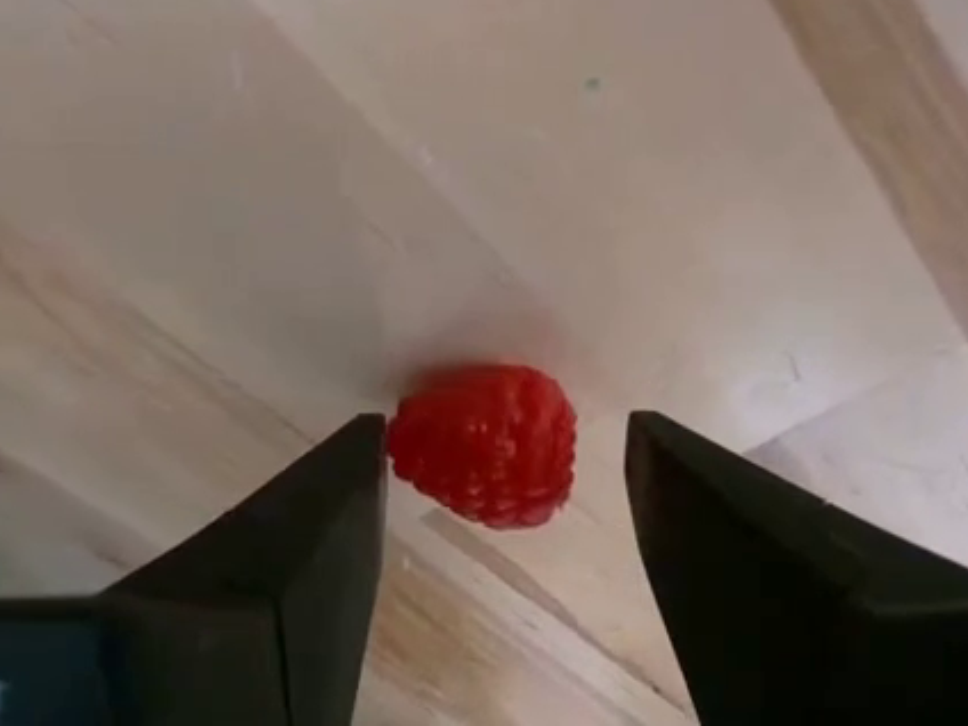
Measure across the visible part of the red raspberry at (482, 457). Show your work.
True size ≈ 2.4 cm
Edges: (482, 364), (482, 523)
Size in pixels = 523 - 364 = 159 px
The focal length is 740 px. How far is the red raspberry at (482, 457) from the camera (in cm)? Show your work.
Depth = focal length × true size / size in pixels = 740 × 2.4 / 159 = 11.2 cm
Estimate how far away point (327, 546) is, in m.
0.071
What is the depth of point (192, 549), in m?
0.066
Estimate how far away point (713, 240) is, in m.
0.099
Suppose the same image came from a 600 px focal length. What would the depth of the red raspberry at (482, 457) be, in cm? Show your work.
Depth = focal length × true size / size in pixels = 600 × 2.4 / 159 = 9.1 cm
